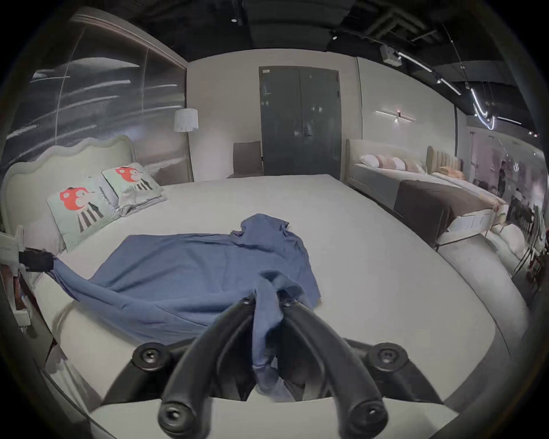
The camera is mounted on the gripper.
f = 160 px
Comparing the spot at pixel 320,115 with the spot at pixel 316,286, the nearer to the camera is the spot at pixel 316,286.
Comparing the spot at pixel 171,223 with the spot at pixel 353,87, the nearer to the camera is the spot at pixel 171,223.
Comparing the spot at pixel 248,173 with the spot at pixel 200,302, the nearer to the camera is the spot at pixel 200,302.
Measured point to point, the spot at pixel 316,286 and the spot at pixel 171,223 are 1.9ft apart.
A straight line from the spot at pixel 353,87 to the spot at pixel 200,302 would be 11.7ft long.
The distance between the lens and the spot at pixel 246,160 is 6.6ft.
